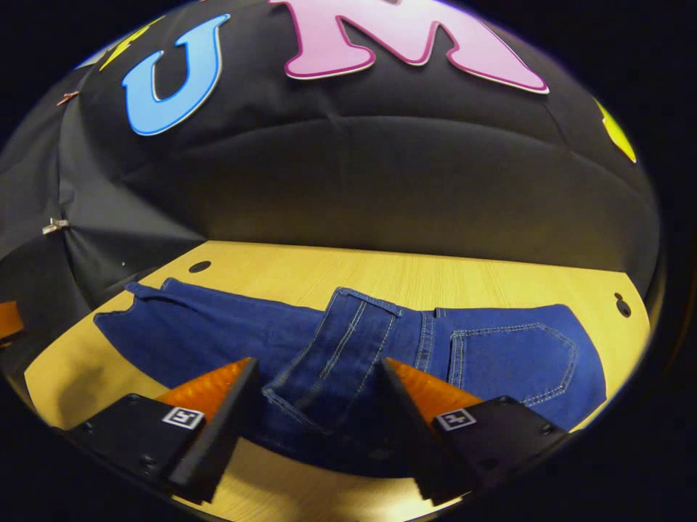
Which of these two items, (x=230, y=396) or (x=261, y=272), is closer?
(x=230, y=396)

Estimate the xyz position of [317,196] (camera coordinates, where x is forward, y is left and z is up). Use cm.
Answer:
(34.6, 4.6, 11.3)

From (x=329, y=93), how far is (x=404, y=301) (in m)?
0.318

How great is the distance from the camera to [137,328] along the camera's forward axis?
0.716 feet

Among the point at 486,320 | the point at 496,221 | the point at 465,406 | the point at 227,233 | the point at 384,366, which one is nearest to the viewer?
the point at 465,406

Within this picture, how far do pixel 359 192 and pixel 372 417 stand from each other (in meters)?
0.306

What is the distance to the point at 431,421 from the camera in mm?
71

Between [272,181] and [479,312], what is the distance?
0.359 meters

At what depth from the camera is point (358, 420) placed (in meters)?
0.133

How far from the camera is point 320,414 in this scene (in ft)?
0.453

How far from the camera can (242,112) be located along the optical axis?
0.840 ft

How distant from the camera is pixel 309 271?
363mm

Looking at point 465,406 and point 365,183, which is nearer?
point 465,406

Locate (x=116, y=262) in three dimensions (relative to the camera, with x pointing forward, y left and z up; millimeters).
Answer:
(485, 771, 0)

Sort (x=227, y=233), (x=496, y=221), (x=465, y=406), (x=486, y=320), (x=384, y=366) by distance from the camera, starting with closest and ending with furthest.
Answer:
(x=465, y=406) < (x=384, y=366) < (x=486, y=320) < (x=496, y=221) < (x=227, y=233)

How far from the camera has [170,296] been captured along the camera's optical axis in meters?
0.277

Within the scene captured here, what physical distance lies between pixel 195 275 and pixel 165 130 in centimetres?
35.6

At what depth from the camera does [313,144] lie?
0.929ft

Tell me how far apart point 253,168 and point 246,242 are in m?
0.217

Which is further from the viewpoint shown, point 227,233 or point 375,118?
point 227,233

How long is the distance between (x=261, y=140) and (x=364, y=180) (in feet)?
0.566

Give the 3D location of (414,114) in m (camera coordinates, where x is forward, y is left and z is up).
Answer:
(0.223, -0.089, 0.202)

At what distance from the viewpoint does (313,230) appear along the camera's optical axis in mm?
399
